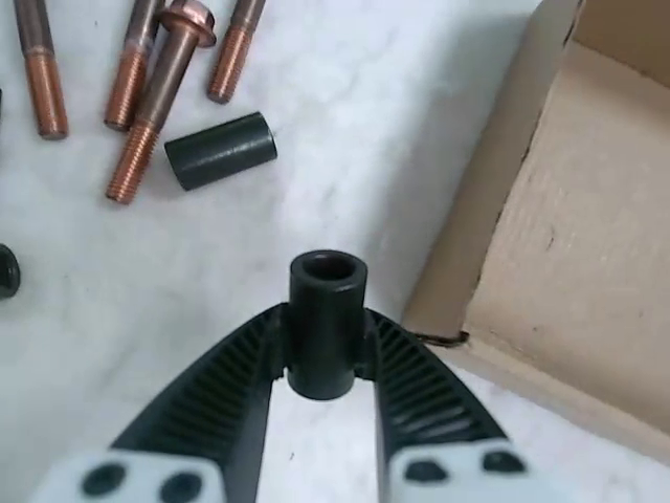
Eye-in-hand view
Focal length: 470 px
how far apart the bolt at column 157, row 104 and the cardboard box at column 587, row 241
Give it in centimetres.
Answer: They're about 16.9 centimetres apart.
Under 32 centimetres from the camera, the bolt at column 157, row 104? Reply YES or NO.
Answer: YES.
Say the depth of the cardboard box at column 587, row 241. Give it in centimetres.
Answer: About 18.7 centimetres.
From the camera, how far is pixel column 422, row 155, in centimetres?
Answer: It's roughly 18.6 centimetres from the lens.
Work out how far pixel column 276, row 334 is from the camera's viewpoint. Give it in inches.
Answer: 4.6 inches.
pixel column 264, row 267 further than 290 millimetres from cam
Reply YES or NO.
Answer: NO.
